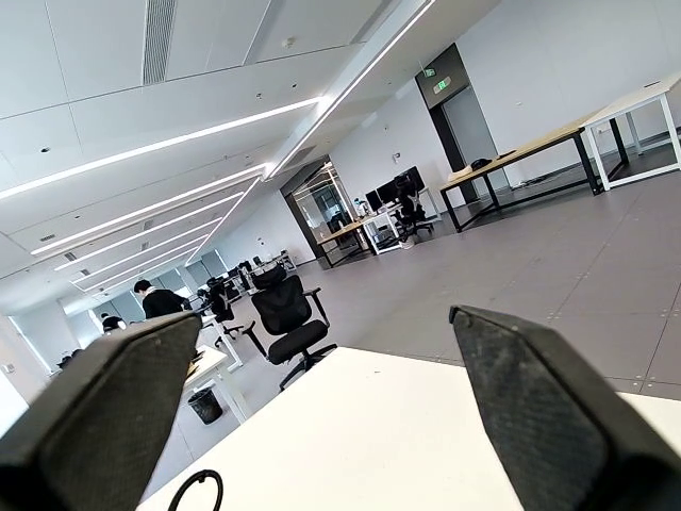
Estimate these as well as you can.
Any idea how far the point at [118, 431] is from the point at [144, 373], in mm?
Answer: 12 millimetres
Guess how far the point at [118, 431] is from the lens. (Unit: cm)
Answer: 6.4 centimetres
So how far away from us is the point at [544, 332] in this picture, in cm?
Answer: 6.8 centimetres
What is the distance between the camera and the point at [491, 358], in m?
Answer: 0.078 metres
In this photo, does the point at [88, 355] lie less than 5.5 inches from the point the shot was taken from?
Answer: yes
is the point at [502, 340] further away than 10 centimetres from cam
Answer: no
